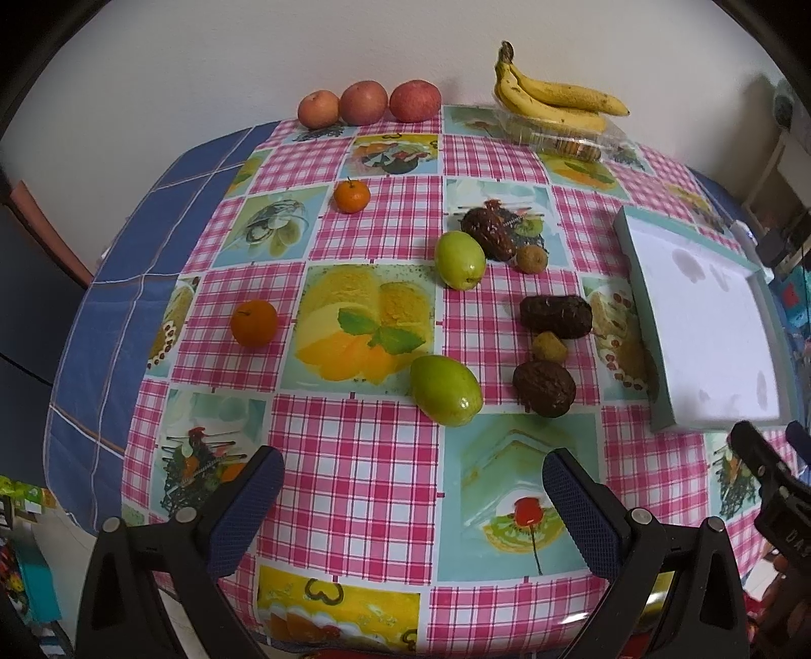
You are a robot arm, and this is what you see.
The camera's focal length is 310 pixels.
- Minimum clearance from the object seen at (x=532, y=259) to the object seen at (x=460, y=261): 0.034 m
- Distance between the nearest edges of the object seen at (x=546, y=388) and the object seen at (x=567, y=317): 0.026 m
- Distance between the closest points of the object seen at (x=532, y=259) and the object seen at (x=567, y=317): 0.035 m
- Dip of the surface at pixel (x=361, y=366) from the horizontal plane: 0°
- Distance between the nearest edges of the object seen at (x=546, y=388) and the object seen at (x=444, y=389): 0.027 m
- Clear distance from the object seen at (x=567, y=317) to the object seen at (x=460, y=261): 0.034 m
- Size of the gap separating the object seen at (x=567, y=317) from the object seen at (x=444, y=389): 0.062 m
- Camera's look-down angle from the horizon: 62°
